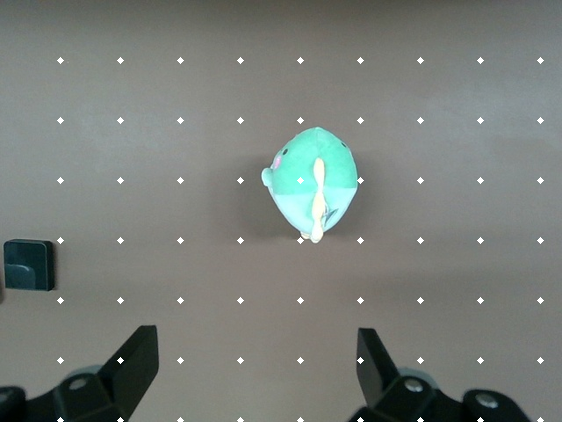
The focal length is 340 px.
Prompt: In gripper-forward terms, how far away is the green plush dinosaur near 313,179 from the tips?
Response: Approx. 21.7cm.

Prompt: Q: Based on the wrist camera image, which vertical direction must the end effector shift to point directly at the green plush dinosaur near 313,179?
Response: Up.

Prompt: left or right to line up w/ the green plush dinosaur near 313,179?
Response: Right.

